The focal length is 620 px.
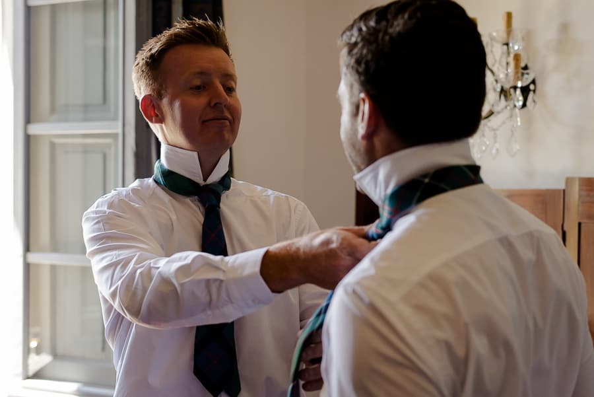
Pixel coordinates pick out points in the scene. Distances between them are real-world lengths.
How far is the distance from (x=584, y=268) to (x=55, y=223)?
233 cm

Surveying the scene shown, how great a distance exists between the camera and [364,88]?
0.86 metres

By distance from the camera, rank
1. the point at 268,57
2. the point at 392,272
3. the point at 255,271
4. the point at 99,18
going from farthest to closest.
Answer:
the point at 268,57 → the point at 99,18 → the point at 255,271 → the point at 392,272

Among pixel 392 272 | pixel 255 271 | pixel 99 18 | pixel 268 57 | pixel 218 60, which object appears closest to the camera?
pixel 392 272

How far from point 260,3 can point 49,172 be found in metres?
1.44

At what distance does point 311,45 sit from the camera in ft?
12.1

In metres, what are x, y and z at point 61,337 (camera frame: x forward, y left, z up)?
(2.93, 1.11, -0.65)

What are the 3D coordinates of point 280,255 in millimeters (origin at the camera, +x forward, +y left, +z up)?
(1153, 31, -105)

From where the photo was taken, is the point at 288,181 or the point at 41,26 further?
the point at 288,181

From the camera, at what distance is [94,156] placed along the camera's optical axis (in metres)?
2.88

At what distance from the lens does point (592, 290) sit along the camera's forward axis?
96.6 inches

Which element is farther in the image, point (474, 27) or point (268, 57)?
point (268, 57)

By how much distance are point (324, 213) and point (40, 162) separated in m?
1.55

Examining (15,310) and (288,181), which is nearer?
(15,310)

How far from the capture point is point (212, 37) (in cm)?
168

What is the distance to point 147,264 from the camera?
1277 mm

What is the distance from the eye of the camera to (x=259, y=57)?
342 centimetres

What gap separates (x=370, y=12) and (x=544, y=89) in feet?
7.87

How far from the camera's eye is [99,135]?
9.37 feet

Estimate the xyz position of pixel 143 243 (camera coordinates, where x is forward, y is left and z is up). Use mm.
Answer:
(1434, 354, -104)

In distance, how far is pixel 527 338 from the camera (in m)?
0.82

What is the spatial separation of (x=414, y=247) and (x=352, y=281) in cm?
9

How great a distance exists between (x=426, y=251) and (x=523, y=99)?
2494 mm
